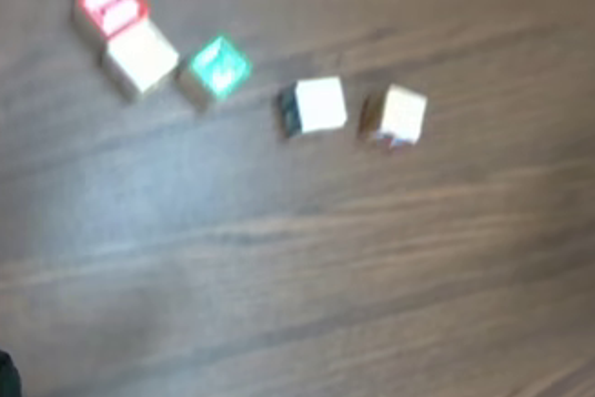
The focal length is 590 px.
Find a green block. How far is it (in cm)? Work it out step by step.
Position in the image: (219, 66)
Opposite edges: (201, 50), (237, 86)
Size in pixels = √((237 - 201)² + (86 - 50)²) = 51 px
Actual size ≈ 3.0 cm
Distance from the camera = focal length · actual size / size in pixels = 590 · 3.0 / 51 = 34.7 cm
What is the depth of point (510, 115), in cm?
47.7
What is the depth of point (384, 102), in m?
0.40
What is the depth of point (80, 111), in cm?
34.5
